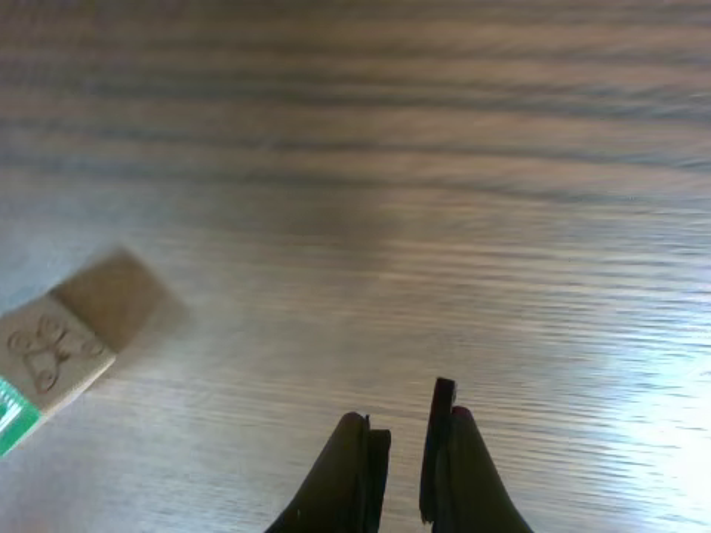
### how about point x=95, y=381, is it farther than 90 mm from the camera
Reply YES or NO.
YES

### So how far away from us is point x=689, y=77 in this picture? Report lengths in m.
Point x=689, y=77 sits about 0.095 m away.

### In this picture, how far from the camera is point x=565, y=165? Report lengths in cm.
Its depth is about 10.7 cm.

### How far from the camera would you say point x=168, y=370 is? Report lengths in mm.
157 mm, roughly.

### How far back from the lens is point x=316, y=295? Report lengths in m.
I'd estimate 0.134 m.

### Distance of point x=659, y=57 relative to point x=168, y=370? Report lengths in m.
I'd say 0.157 m.

